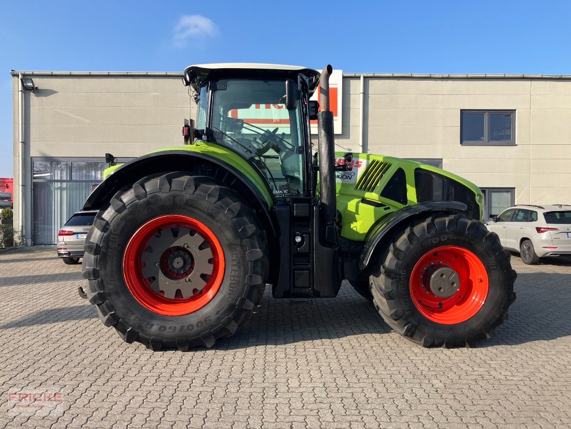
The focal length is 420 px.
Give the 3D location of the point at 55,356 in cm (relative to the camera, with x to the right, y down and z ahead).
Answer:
(-204, 126, 373)

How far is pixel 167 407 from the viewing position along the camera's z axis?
2.83 meters

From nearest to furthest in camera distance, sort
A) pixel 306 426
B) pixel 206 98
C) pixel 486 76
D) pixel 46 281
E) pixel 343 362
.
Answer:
pixel 306 426 < pixel 343 362 < pixel 206 98 < pixel 46 281 < pixel 486 76

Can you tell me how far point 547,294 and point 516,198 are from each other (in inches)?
317

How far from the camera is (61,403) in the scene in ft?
9.39

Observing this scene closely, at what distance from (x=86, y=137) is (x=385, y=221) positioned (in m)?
12.3

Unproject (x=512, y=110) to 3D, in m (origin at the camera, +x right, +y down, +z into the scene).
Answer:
(7.44, -3.41, 13.81)

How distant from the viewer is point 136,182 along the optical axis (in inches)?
152

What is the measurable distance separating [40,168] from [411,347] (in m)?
13.7

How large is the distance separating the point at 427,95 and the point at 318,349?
11835 mm

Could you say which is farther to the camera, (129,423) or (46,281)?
(46,281)

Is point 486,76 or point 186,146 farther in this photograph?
point 486,76

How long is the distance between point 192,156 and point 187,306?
4.59ft

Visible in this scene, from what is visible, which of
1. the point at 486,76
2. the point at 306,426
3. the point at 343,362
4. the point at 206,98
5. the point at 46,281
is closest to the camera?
the point at 306,426

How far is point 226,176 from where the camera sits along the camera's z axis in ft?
13.4

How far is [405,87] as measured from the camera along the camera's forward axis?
540 inches

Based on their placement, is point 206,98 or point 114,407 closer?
point 114,407

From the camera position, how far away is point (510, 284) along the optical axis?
13.3 feet

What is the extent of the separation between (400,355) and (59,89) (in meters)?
13.9

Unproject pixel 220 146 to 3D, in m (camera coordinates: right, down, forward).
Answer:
(-0.67, -0.70, 4.35)

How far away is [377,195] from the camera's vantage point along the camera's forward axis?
4598 millimetres

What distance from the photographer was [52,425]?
102 inches

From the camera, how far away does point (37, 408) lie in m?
2.78
